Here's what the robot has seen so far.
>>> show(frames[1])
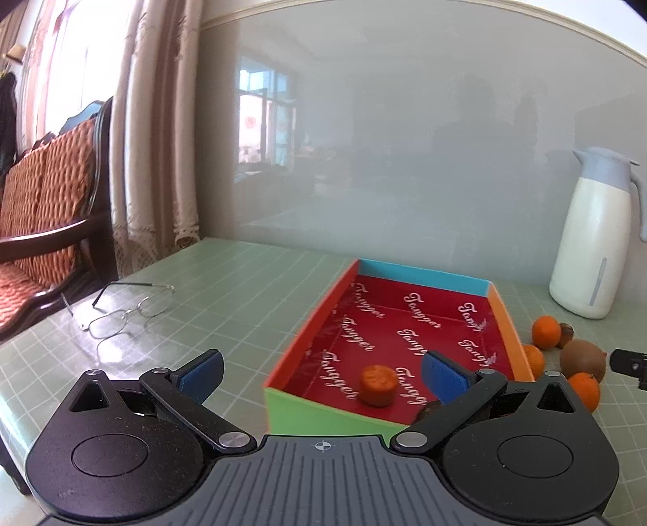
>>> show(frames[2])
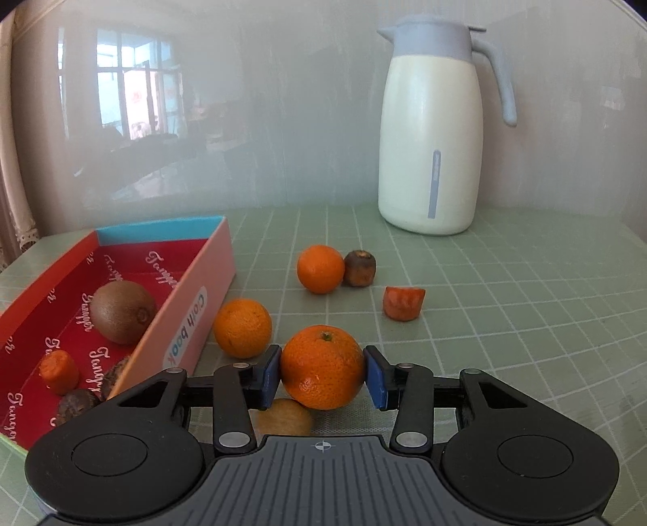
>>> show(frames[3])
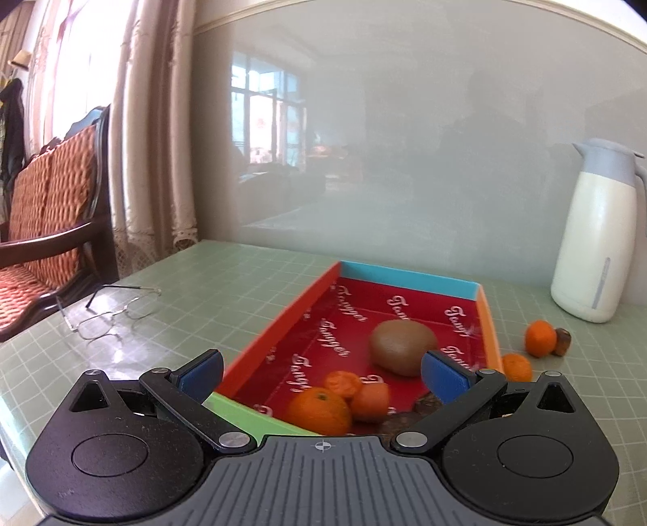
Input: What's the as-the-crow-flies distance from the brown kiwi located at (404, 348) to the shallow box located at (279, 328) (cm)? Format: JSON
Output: {"answer_cm": 10.0}
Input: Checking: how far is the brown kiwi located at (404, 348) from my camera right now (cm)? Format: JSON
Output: {"answer_cm": 23.2}
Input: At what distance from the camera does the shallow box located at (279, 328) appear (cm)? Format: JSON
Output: {"answer_cm": 22.9}
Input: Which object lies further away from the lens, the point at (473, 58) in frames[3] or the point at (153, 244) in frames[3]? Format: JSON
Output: {"answer": "point at (153, 244) in frames[3]"}
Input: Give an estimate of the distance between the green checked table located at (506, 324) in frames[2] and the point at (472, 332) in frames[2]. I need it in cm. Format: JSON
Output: {"answer_cm": 3.4}
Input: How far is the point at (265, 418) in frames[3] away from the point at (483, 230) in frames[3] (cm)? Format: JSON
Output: {"answer_cm": 46.5}
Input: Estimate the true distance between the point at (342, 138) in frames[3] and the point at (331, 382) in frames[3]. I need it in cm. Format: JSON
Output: {"answer_cm": 43.4}
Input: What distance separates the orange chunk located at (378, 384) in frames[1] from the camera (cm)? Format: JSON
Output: {"answer_cm": 20.8}
